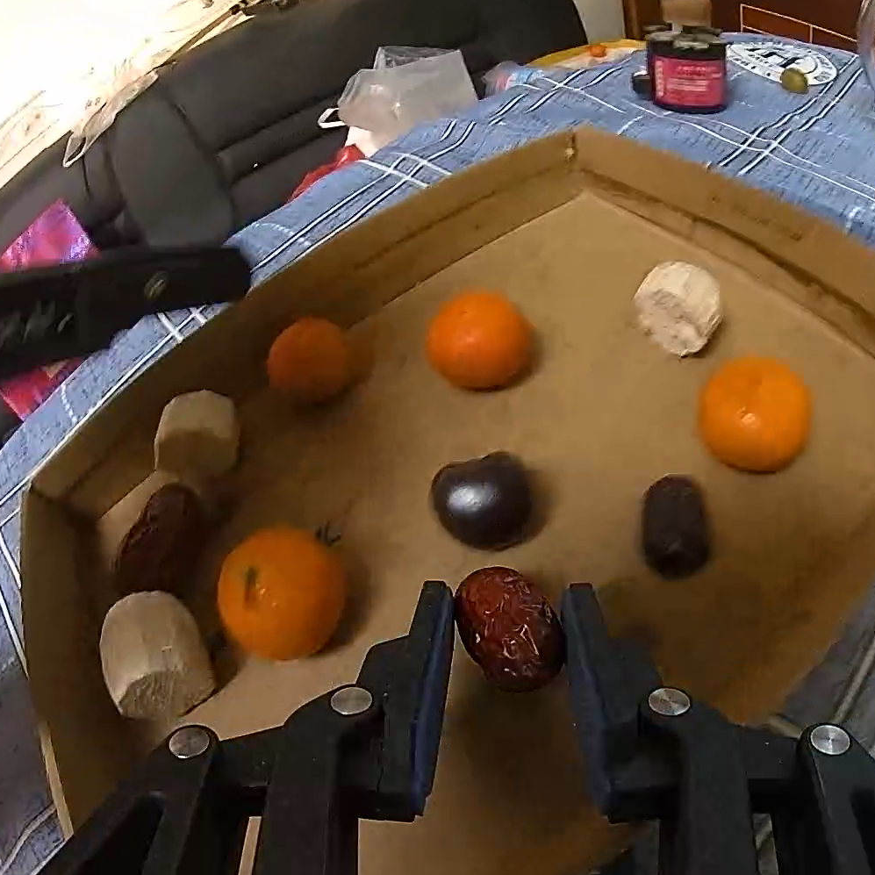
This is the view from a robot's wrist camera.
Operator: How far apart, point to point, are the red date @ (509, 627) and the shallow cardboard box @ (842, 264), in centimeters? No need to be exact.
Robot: 16cm
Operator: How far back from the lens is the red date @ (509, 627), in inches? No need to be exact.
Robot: 4in
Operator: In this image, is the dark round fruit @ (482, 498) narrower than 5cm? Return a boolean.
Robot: True
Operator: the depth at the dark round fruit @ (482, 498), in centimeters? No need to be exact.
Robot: 14cm
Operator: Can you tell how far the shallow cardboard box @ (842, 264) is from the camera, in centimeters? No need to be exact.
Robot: 15cm
